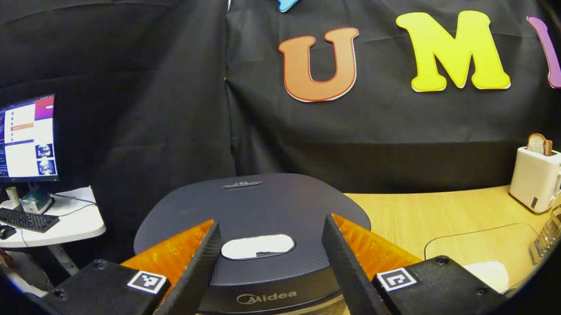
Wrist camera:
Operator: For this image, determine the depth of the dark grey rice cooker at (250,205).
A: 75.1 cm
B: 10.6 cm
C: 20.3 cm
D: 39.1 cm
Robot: C
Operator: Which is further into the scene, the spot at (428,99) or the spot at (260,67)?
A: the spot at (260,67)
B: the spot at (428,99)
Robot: A
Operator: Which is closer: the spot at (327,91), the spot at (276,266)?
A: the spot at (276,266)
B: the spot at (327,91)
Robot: A
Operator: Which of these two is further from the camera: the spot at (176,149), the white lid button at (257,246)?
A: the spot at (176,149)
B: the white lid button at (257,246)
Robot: A
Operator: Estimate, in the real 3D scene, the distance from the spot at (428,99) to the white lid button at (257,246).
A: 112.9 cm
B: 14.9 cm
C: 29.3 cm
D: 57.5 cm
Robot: D
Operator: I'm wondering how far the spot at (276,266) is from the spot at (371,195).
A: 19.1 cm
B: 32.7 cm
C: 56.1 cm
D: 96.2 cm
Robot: C
